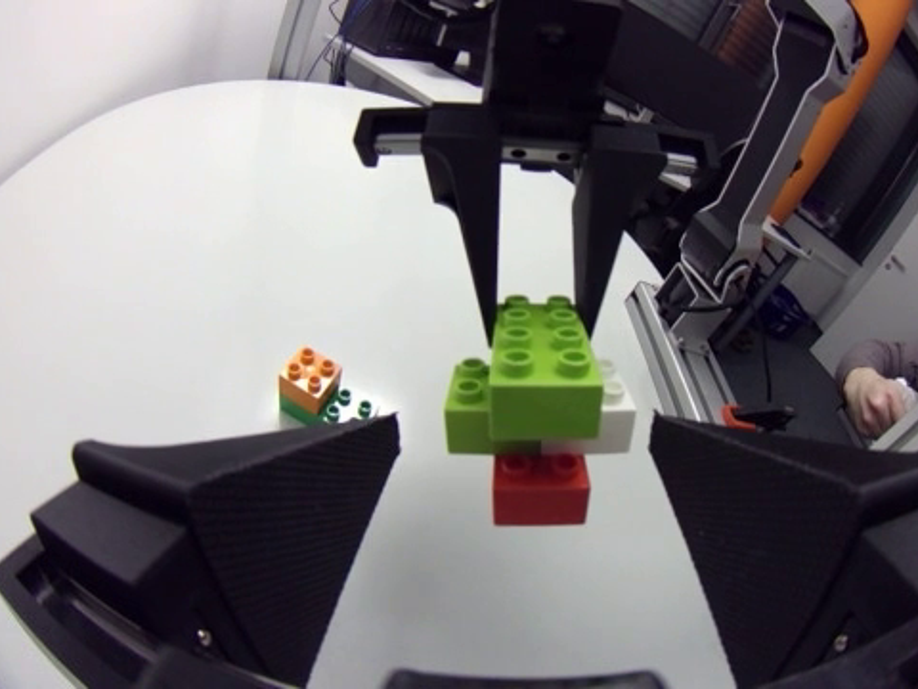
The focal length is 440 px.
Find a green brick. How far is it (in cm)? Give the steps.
Position in the image: (547, 385)
Edge pixels: (490, 368), (597, 368)
Size in pixels = 597 - 490 = 107 px
Real size ≈ 2.9 cm
Distance from the camera = focal length · real size / size in pixels = 440 · 2.9 / 107 = 11.9 cm
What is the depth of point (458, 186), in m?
0.15
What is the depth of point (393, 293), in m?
0.39
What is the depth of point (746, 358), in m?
2.19
